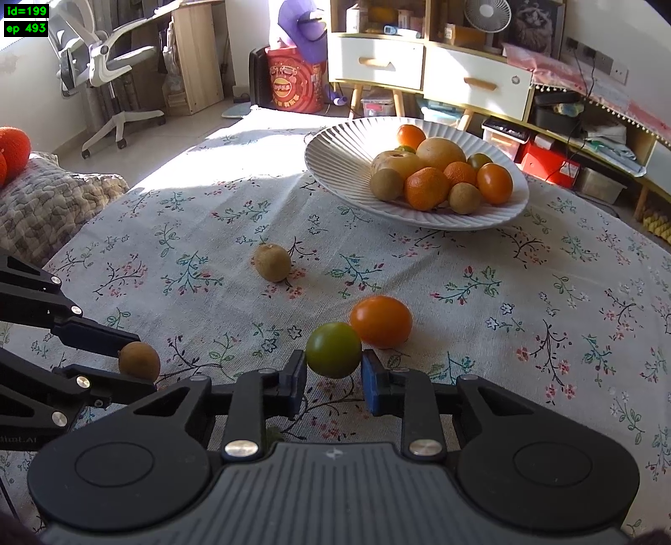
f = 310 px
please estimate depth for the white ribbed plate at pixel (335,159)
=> 10.9 in
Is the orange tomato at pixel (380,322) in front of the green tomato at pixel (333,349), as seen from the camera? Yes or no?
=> no
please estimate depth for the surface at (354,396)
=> 6.4 in
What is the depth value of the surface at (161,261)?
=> 9.0 in
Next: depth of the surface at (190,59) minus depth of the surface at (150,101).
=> -9.5 in
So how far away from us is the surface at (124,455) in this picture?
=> 1.7 in
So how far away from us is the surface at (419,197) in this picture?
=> 8.9 in
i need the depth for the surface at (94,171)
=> 44.2 in
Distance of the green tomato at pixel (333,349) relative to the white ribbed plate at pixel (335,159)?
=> 7.9 in
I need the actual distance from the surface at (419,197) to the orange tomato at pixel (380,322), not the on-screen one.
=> 4.4 in
